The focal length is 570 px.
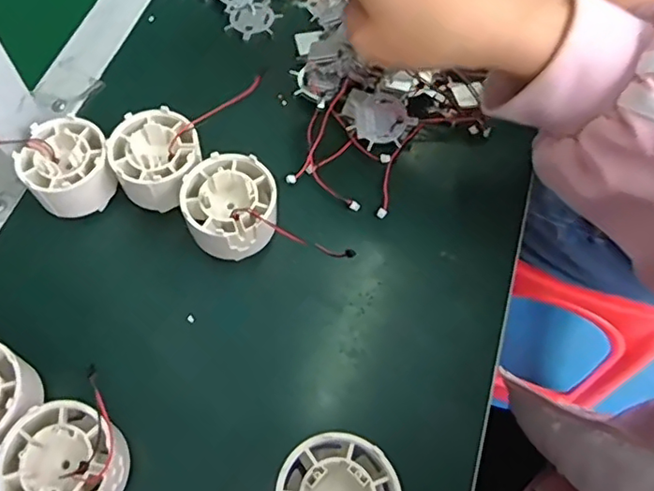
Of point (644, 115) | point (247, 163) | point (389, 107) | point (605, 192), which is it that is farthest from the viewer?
point (389, 107)

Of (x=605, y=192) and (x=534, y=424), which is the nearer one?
(x=605, y=192)

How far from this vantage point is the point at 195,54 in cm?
40.6

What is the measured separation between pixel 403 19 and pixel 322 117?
4.11 inches

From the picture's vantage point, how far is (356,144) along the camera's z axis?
0.363 metres

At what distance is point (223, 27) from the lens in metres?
0.415

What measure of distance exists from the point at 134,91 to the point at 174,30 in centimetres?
6.5

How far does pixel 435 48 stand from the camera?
276 mm

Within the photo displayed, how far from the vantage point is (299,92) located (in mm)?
376

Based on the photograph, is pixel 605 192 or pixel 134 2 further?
pixel 134 2

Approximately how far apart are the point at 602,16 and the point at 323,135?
0.161m

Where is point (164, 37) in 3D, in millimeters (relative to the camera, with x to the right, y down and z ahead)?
(-123, -157, 416)

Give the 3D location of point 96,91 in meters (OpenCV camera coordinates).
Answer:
(-0.163, -0.109, 0.385)

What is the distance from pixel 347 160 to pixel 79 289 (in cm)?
18.1

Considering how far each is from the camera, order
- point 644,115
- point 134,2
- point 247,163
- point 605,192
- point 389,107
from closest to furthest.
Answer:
point 644,115 < point 605,192 < point 247,163 < point 389,107 < point 134,2

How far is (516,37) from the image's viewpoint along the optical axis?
264 millimetres

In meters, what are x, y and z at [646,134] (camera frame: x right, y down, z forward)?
(0.138, -0.049, 0.264)

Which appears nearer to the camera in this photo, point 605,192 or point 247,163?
point 605,192

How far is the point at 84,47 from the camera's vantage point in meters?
0.406

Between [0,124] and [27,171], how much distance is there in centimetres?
3.3

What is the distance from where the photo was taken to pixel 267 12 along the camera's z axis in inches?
16.52

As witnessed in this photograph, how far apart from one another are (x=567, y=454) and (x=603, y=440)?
3.2 cm

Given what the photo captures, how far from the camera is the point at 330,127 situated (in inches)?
14.57
